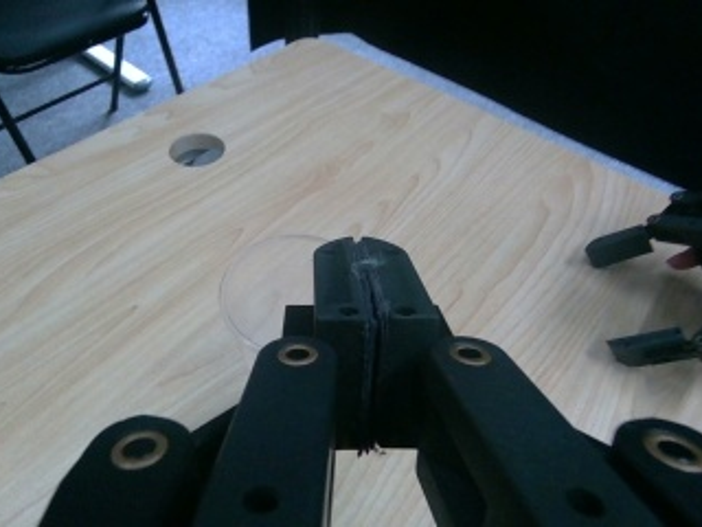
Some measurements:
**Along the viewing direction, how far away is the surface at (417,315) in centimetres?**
about 8.3 centimeters

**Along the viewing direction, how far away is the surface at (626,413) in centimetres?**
about 29.9 centimeters

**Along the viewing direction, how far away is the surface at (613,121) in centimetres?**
about 112.9 centimeters

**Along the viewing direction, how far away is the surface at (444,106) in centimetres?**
about 50.6 centimeters

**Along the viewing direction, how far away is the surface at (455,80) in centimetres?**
about 134.6 centimeters

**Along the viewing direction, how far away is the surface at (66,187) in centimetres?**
about 37.7 centimeters

